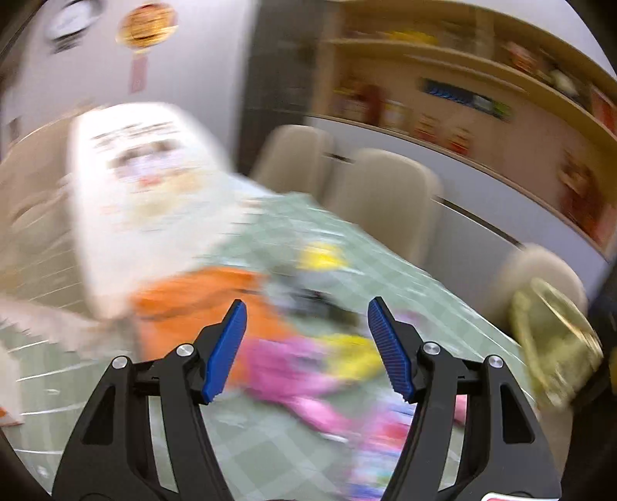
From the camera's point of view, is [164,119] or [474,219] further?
[474,219]

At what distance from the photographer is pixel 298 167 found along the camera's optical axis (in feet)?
3.809

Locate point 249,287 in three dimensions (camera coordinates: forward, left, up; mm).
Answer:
(236, 58, -43)

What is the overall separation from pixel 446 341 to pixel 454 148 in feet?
3.402

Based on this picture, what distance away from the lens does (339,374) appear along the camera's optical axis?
0.184m

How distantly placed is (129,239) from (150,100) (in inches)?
64.05

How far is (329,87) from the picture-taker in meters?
1.117

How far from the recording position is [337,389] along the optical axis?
0.190 metres

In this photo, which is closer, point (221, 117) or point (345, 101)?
point (345, 101)

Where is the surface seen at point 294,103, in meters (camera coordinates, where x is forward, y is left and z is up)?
(1.247, 0.073, 0.864)

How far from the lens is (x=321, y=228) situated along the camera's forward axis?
1.458ft

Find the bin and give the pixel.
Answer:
[555,339]

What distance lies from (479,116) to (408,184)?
2.012ft

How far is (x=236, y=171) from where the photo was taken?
1.871 metres

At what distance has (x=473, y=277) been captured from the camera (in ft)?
2.701

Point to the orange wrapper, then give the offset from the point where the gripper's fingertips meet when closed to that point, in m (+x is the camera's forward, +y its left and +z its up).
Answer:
(193, 301), offset (0.069, 0.105, -0.017)

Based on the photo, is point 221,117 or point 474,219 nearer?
point 474,219

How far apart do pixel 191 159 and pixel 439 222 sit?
3.052 feet

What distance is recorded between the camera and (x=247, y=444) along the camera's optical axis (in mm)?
133
